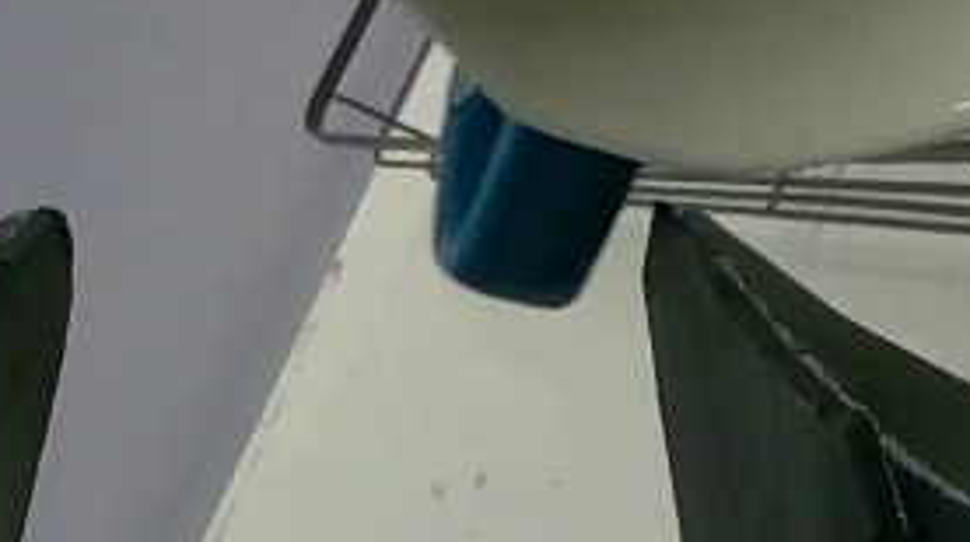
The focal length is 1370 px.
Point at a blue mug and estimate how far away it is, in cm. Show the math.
Position in the image: (530, 201)
Edge pixels: (442, 170), (599, 248)
Apparent size = √((599 − 442)² + (248 − 170)²) = 175 px
True size ≈ 2.0 cm
Depth = focal length × true size / apparent size = 1370 × 2.0 / 175 = 15.7 cm
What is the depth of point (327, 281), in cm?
79.1
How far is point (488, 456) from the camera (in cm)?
59.4
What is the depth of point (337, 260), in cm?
79.8
